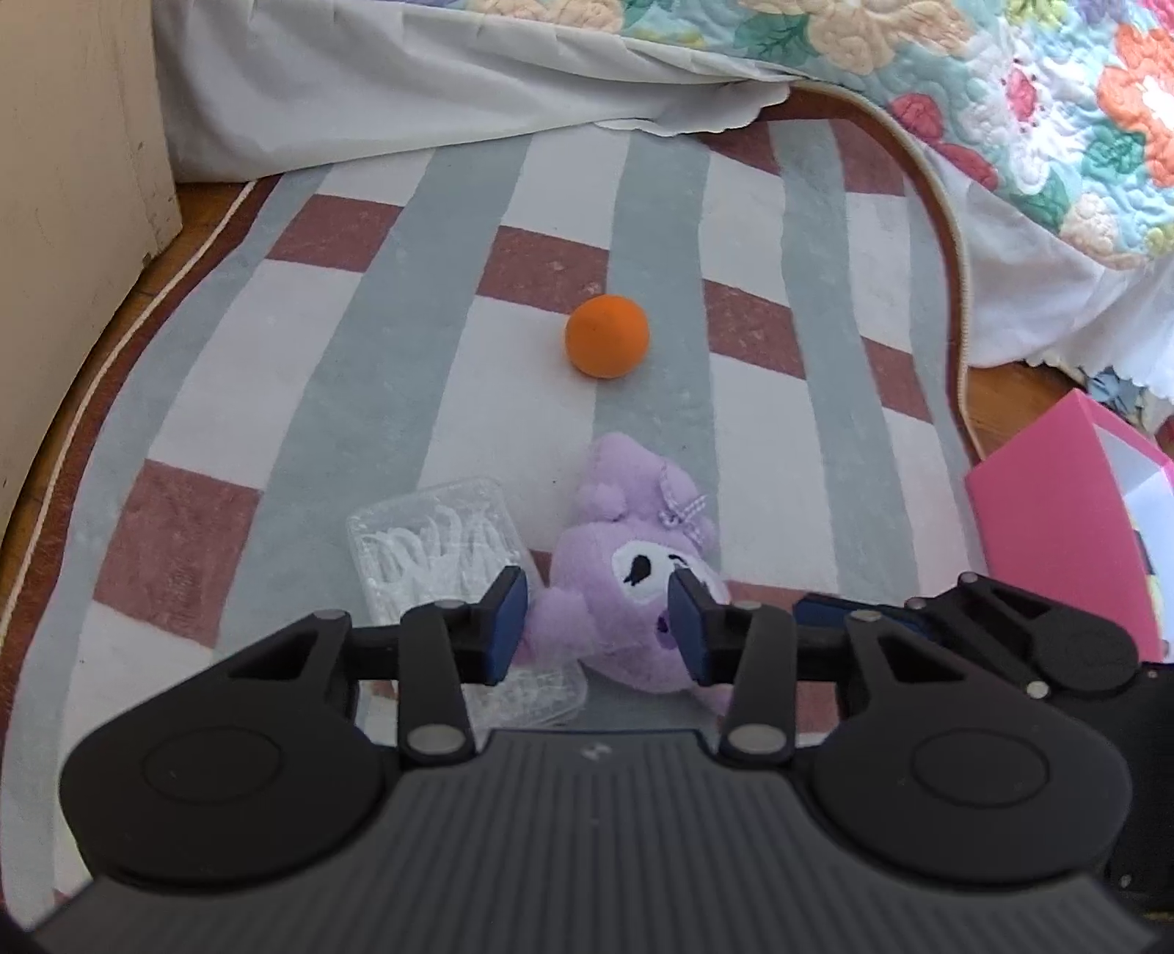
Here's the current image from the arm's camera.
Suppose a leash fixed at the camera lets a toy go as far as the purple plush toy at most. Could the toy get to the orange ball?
no
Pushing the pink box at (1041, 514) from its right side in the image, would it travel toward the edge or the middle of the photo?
the middle
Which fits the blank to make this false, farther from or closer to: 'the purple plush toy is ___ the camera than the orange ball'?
farther from
